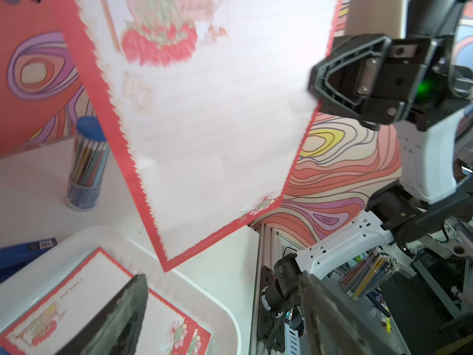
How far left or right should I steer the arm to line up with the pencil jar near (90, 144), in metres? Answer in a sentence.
I need to move sideways to line up with the pencil jar near (90, 144), and the move is 0.265 metres left.
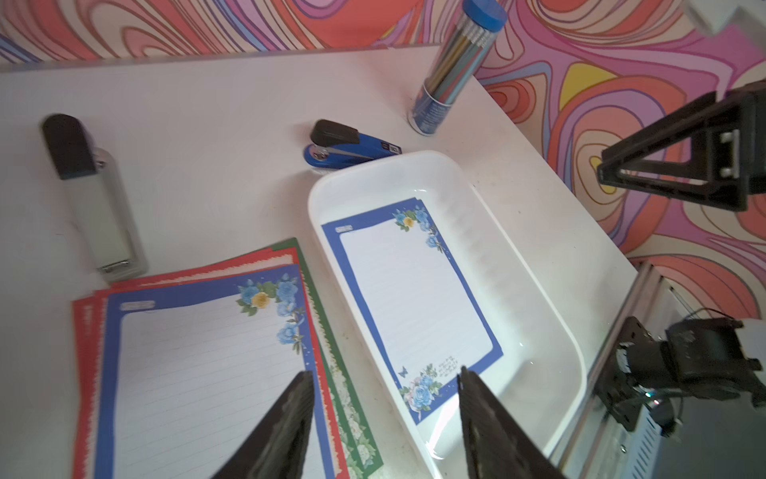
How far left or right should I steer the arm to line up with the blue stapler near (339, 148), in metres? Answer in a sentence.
I need to move sideways to line up with the blue stapler near (339, 148), and the move is 0.065 metres left.
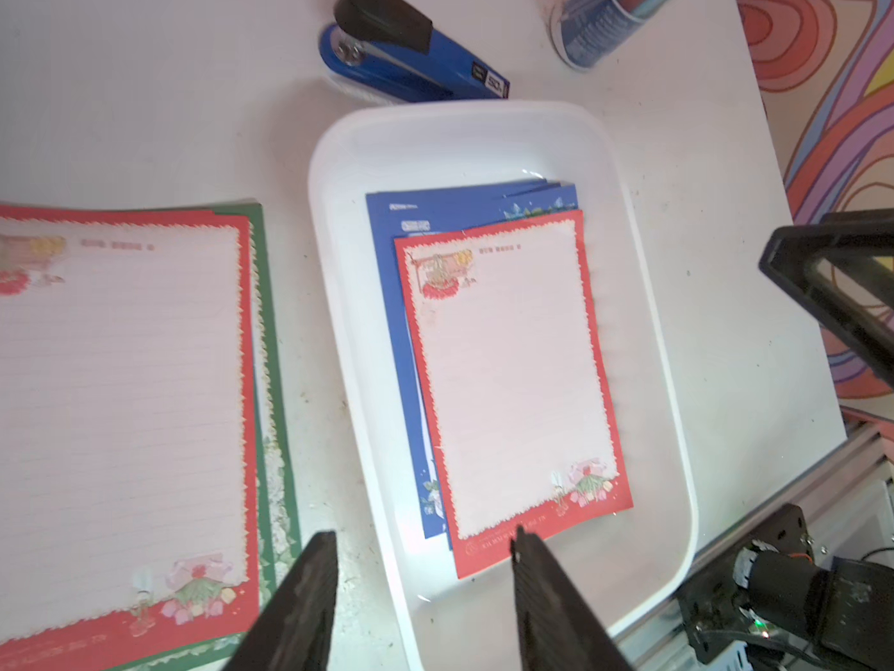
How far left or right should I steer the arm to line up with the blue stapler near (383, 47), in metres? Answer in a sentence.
I need to move sideways to line up with the blue stapler near (383, 47), and the move is 0.028 metres left.
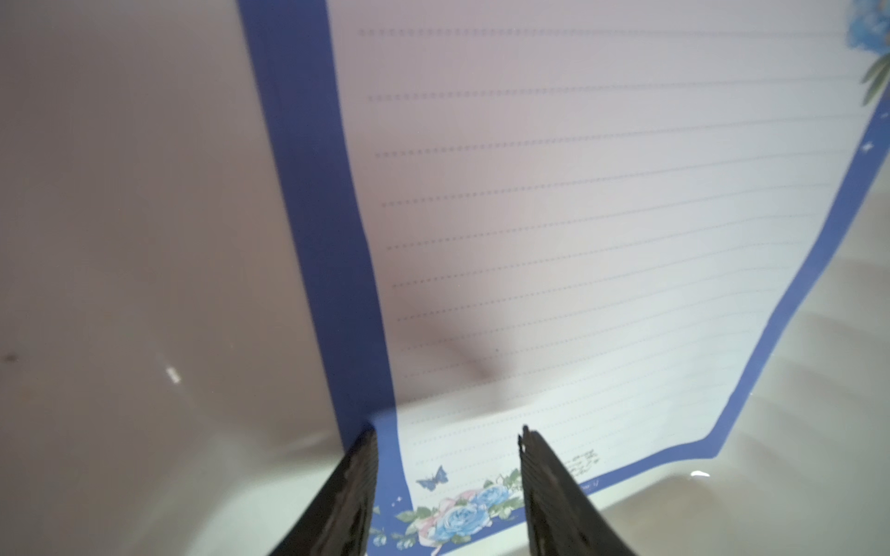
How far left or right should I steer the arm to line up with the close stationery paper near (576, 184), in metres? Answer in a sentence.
I need to move sideways to line up with the close stationery paper near (576, 184), and the move is 0.031 metres right.
